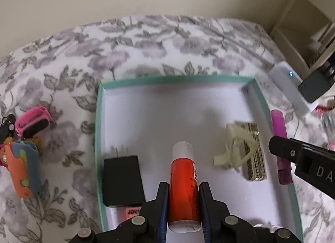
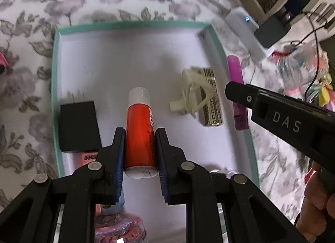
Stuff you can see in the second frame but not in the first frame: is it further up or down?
Down.

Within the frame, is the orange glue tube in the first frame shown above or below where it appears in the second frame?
Below.

